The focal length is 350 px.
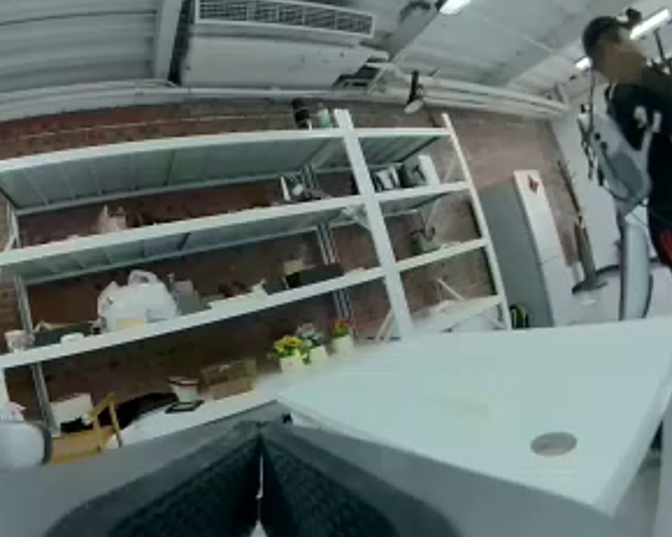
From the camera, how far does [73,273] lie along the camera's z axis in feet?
5.38

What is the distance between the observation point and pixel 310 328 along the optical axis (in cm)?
203.9

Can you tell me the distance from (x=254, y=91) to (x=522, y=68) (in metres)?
3.15

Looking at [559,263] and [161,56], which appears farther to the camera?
[559,263]

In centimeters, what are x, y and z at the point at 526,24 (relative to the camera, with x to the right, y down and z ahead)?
(197.7, -233.1, 295.0)

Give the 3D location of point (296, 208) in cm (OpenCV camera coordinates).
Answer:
(-19.5, -30.7, 176.4)

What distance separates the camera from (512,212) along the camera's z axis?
3075 millimetres

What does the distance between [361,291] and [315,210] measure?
39.95 inches

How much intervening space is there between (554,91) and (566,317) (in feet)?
11.29

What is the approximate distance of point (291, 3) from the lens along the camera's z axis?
1.81 meters

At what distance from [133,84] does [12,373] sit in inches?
76.14

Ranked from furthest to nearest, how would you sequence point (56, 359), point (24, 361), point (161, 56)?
point (161, 56), point (56, 359), point (24, 361)

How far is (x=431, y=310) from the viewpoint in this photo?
102.13 inches

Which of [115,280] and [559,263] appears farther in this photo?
[559,263]

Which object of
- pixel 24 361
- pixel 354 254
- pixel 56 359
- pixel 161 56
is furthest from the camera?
pixel 354 254

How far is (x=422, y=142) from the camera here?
2.63m

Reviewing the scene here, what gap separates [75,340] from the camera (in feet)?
3.82

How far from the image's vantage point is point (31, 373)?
1427 mm

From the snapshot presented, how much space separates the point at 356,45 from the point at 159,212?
1875 millimetres

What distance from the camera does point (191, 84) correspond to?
2115 mm

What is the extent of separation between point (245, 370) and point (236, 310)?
341 mm

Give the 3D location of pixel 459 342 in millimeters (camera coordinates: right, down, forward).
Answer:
(361, 214, 1023)

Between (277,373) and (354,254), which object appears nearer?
(277,373)
